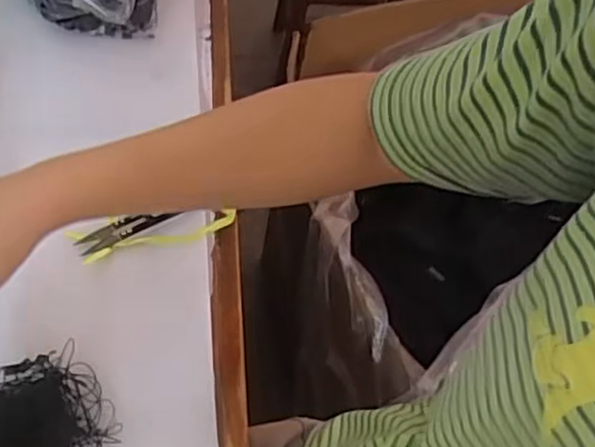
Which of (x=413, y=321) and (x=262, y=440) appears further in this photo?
(x=413, y=321)

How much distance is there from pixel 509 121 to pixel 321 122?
0.125 metres

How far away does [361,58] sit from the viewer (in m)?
1.085

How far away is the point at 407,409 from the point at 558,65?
280 millimetres

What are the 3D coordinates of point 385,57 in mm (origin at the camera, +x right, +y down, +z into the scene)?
(127, -250, 1101)

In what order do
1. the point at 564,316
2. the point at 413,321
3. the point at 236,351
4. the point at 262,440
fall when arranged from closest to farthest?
the point at 564,316, the point at 236,351, the point at 262,440, the point at 413,321

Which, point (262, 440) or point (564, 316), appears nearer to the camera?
point (564, 316)

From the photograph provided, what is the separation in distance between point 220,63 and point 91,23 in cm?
13.4

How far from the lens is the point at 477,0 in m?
1.088

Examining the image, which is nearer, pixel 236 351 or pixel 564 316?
pixel 564 316

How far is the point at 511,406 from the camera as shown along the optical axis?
1.043 feet

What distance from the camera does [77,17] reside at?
0.661 meters

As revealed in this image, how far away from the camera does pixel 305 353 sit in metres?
0.812

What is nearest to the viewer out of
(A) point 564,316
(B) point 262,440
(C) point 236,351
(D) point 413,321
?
(A) point 564,316

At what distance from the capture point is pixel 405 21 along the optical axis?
3.525ft

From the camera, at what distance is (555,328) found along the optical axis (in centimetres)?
29.9

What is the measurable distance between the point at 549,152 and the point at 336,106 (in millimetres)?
136

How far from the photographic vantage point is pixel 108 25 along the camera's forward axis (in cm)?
67.7

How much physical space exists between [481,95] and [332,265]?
17.81 inches

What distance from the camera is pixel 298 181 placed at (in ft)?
1.453

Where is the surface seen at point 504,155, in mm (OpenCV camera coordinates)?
(95, -31, 348)

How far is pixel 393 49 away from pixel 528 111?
802 millimetres

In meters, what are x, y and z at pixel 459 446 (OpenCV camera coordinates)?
(0.079, 0.111, 0.351)
